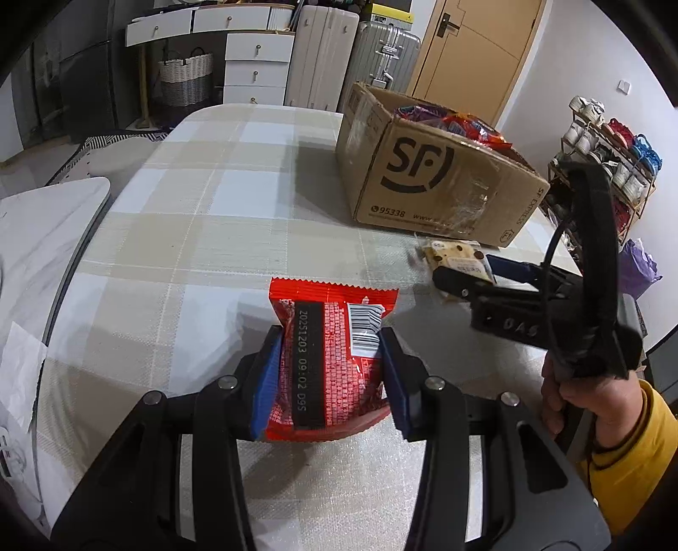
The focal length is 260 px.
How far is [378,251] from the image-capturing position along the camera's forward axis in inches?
8.94

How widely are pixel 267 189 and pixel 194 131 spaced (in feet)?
0.64

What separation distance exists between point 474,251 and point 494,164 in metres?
0.09

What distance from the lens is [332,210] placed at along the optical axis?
25.1cm

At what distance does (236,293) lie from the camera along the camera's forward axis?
17.4 cm

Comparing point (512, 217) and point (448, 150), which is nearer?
point (448, 150)

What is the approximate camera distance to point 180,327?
0.15m

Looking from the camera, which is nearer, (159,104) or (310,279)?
(310,279)

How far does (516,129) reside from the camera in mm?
1636

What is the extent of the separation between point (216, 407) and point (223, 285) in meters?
0.12

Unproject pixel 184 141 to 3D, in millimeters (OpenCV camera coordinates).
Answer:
(-204, -174, 291)

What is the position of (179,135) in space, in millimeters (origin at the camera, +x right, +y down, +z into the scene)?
(-224, -193, 301)

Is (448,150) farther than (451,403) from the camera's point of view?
Yes

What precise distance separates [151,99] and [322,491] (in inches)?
74.68

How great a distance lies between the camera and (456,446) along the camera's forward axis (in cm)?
4.8

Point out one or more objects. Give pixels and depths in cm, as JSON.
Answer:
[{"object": "brown cardboard shipping box", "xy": [432, 178], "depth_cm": 19.7}, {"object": "red foil snack packet", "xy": [331, 360], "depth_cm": 10.0}, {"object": "checked tabletop", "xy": [204, 221], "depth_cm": 21.0}]

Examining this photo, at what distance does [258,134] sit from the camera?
329 millimetres

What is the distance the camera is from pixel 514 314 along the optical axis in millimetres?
127
